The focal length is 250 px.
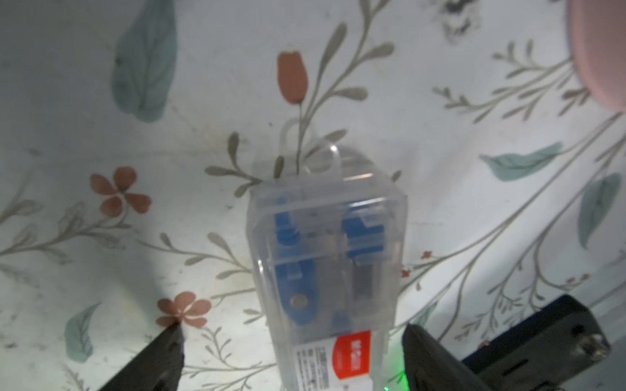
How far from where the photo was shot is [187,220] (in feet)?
0.237

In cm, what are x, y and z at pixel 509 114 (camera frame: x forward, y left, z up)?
(7.9, -5.8, 2.2)

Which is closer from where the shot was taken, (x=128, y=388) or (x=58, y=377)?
(x=128, y=388)

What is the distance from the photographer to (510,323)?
132 millimetres

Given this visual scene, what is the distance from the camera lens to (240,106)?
0.062 m

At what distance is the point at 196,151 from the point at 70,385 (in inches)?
4.27

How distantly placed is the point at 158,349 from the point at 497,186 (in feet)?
0.402

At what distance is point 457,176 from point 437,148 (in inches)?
0.52

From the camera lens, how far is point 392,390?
0.466 ft

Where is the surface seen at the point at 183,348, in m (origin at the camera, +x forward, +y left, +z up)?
(0.091, 0.049, -0.054)

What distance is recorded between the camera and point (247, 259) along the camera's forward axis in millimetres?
83

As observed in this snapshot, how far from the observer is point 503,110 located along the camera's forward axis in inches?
3.06

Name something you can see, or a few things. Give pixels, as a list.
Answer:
- clear case (326,249)

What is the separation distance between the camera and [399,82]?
0.068m

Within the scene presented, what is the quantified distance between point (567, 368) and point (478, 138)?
0.571 ft

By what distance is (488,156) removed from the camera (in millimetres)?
84

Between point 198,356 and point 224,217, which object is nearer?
point 224,217
